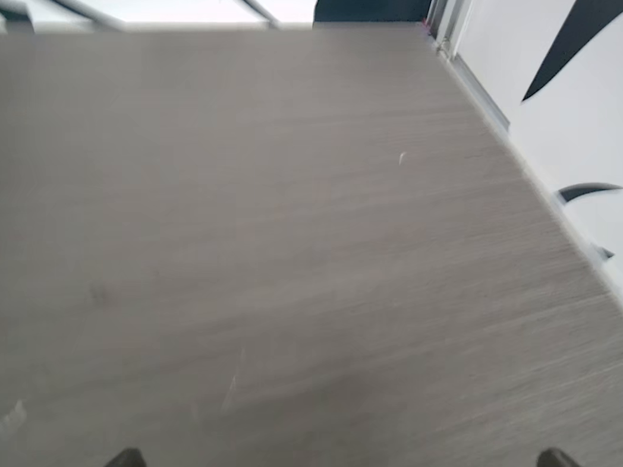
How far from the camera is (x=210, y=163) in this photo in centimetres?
28.2

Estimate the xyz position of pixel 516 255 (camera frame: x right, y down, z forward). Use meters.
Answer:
(0.138, 0.014, 0.256)

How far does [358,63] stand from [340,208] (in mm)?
173

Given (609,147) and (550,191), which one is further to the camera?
(550,191)

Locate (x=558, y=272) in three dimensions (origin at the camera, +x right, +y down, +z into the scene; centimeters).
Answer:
(16.3, 2.4, 25.0)

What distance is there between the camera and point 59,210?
0.247 meters

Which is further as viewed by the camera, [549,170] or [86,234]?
[549,170]

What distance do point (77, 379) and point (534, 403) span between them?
8.84 inches

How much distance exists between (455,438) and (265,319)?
111mm

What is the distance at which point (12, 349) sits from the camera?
0.198 metres

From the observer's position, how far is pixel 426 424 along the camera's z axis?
0.189 meters

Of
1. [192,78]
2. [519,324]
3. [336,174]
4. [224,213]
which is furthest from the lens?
[192,78]

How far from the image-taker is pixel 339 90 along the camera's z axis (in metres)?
0.346

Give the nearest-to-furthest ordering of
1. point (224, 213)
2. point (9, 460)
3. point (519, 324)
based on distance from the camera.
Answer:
1. point (9, 460)
2. point (519, 324)
3. point (224, 213)

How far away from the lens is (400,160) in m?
0.301

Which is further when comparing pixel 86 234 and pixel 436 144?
pixel 436 144

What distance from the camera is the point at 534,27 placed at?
1.185 ft

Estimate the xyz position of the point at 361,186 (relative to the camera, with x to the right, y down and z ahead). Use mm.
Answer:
(36, -31, 282)

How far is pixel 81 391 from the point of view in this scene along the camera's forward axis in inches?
7.43

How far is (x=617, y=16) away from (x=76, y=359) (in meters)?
0.407

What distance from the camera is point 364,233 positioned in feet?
0.844

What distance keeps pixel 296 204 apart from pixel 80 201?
0.129 m

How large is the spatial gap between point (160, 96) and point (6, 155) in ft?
0.344
